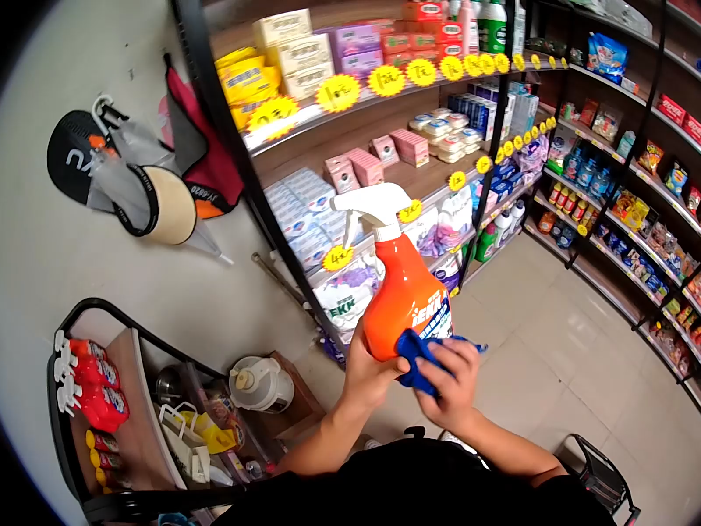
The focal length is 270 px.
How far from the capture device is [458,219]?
3.610ft

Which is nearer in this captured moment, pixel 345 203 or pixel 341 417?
pixel 345 203

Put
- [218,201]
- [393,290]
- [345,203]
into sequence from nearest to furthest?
[345,203], [393,290], [218,201]

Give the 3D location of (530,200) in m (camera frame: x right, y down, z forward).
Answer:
(1.467, -0.517, 1.802)

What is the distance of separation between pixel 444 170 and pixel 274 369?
1.17 metres

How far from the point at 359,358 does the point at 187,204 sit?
53.8 cm

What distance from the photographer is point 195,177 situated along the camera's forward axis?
0.67 meters

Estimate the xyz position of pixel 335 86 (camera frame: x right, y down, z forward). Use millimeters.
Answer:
(-36, -333, 428)

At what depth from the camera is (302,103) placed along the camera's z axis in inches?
18.13

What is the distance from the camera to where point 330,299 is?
926mm

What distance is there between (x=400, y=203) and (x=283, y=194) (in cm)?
55.5

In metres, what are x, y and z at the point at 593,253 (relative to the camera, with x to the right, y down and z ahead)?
(2.221, -0.076, 1.719)

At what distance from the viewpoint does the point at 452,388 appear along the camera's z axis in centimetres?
28.5

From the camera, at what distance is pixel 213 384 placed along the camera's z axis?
4.088 feet

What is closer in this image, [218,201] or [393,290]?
[393,290]

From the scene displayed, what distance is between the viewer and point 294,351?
1.67 m

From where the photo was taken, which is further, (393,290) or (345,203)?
(393,290)

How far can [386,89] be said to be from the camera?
1.547ft

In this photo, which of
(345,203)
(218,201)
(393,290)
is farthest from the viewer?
(218,201)

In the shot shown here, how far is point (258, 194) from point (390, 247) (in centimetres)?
29.1

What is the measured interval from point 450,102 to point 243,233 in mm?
1064

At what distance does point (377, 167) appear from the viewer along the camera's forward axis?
853 millimetres

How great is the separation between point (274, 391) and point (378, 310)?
1.06 metres
